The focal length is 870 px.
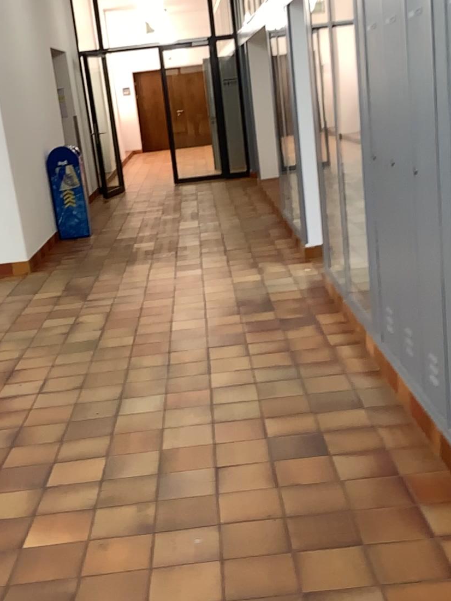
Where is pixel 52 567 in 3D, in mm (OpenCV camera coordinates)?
(-612, 944, 3069)

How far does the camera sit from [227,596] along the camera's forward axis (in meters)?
2.79

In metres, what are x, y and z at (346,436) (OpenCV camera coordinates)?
(0.54, 0.61, 3.92)

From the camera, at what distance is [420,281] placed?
12.0ft

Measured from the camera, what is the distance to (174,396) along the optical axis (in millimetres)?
4632

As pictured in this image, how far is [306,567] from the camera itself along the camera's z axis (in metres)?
2.91

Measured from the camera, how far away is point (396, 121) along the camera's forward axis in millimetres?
3800

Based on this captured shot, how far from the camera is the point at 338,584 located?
279cm

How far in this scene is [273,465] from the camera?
146 inches

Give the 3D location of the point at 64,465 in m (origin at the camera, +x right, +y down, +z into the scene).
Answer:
(-0.73, 0.75, 3.93)

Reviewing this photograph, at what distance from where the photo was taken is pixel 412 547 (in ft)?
9.75

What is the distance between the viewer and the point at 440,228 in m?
3.28
